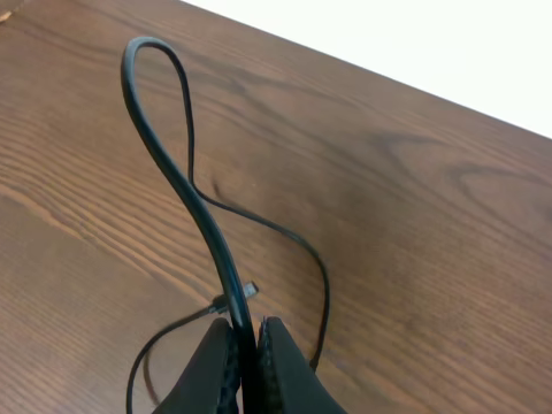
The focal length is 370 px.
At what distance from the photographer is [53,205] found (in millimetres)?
364

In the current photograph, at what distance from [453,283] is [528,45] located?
24.6cm

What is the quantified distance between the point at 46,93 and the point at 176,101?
0.512ft

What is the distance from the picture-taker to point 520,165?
0.434m

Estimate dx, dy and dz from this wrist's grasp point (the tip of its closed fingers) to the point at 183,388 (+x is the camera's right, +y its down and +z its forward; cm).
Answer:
(-0.7, -0.4, -3.5)

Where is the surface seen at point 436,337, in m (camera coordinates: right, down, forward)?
(0.143, 0.117, 0.344)

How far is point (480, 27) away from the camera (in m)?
0.387

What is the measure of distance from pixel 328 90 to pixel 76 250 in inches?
13.17

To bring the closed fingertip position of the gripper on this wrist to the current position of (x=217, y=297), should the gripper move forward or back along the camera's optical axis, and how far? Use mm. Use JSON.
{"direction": "forward", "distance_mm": 245}

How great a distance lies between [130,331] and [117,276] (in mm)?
53

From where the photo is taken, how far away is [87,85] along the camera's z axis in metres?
0.433

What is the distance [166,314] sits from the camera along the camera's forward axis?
330 millimetres

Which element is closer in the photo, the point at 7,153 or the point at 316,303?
the point at 316,303

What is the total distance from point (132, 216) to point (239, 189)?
0.112 m

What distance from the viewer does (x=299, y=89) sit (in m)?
0.457

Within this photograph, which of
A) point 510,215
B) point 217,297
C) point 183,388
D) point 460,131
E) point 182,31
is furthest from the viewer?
point 182,31

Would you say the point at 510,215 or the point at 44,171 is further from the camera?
the point at 510,215

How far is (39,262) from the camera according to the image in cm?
33.9

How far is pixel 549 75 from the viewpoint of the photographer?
39.8 centimetres

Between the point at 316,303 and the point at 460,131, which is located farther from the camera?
the point at 460,131

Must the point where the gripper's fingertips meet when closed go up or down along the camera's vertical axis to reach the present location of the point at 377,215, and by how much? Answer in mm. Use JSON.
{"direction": "up", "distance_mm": 25}

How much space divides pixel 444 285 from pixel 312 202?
148 millimetres

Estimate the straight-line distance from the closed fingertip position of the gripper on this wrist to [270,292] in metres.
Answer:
0.256

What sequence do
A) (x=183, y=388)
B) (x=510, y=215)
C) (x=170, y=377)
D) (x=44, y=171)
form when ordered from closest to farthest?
(x=183, y=388), (x=170, y=377), (x=44, y=171), (x=510, y=215)

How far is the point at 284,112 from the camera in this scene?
0.440 metres

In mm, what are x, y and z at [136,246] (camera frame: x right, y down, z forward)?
(-136, 39, 354)

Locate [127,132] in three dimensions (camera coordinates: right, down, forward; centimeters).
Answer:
(-16.8, -8.4, 40.9)
